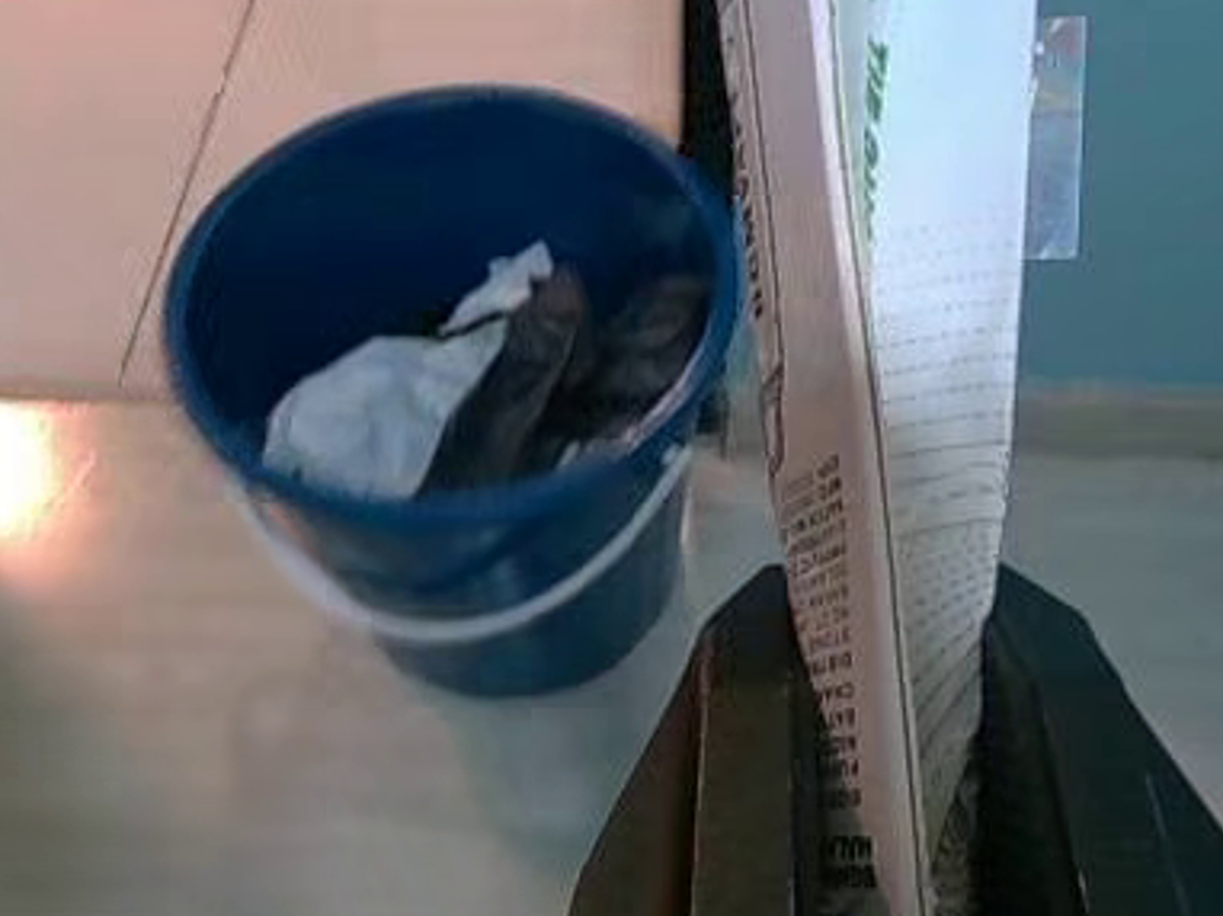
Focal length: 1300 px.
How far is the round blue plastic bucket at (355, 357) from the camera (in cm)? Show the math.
Real size ≈ 25.6 cm
Edge pixels: (164, 314), (689, 434)
Apparent size = sqrt((689 - 164)^2 + (434 - 314)^2) = 539 px
Depth = focal length * real size / apparent size = 1300 * 25.6 / 539 = 61.7 cm
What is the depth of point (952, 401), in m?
0.09
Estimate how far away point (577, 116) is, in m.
0.71
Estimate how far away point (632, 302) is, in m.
0.70
